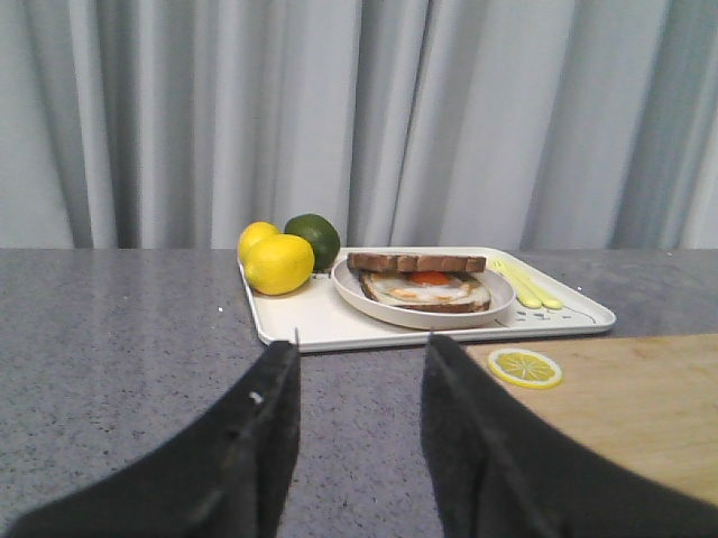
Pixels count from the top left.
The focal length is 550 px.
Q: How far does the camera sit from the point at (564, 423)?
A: 388 millimeters
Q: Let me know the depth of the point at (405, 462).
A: 351 millimeters
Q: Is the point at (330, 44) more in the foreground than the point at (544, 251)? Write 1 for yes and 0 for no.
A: 1
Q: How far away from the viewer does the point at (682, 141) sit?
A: 909 millimeters
